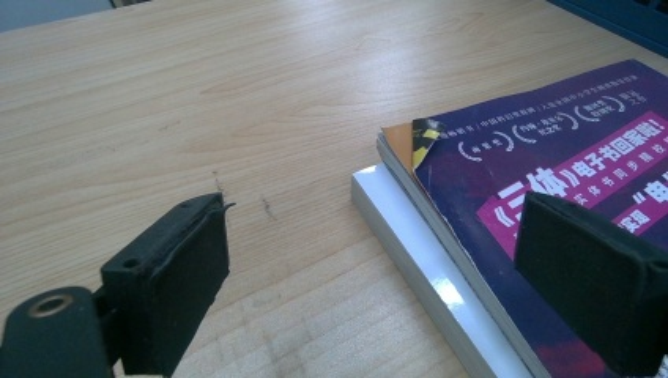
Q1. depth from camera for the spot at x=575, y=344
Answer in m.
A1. 0.111m.

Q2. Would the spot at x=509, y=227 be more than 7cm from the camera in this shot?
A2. Yes.

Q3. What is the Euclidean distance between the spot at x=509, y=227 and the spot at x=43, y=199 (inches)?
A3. 9.4in.

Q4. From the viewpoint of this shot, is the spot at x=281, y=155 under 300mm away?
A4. Yes.

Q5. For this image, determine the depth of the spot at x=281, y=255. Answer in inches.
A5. 6.5in.

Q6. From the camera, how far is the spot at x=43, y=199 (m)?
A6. 0.190m.

